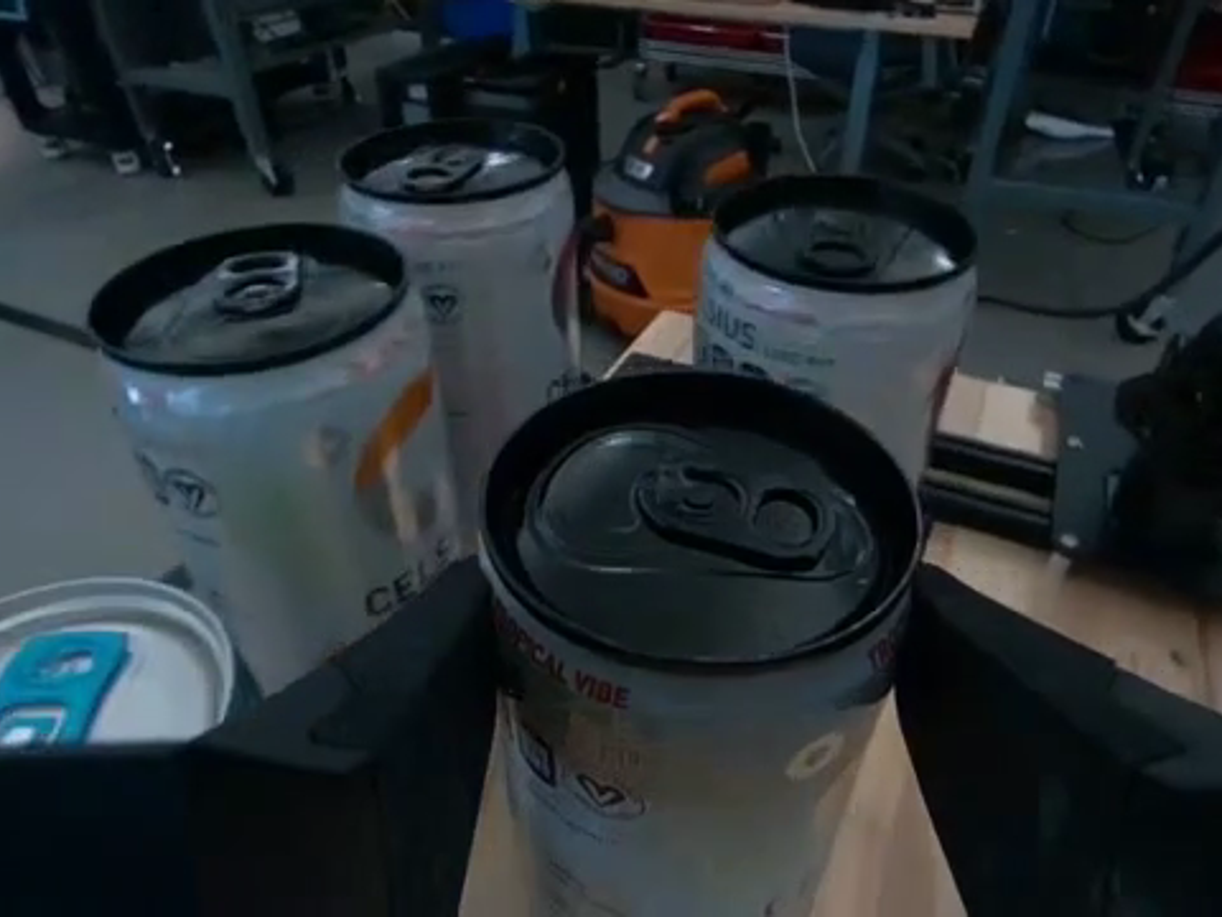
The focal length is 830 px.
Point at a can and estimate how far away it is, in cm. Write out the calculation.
Location: (260, 327)
Edge pixels: (157, 496), (434, 379)
Span in the image = sqrt((434 - 157)^2 + (496 - 379)^2) = 301 px
Actual span ≈ 5.0 cm
Distance from the camera = focal length * actual span / span in the image = 830 * 5.0 / 301 = 13.8 cm
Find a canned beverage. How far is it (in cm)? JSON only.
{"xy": [877, 306], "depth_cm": 18.3}
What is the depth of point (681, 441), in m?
0.113
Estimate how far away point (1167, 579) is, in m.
0.474
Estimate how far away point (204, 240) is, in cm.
15.6
